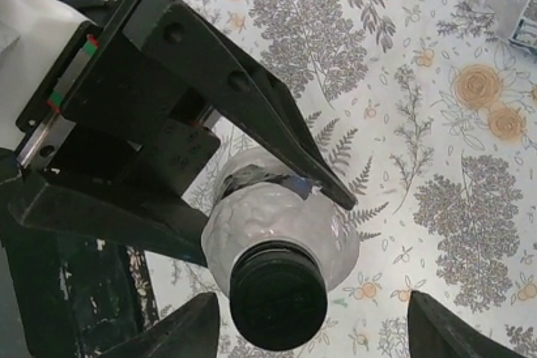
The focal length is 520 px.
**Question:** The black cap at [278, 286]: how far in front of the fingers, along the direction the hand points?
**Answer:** 6 millimetres

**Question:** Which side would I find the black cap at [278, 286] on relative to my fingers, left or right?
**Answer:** left

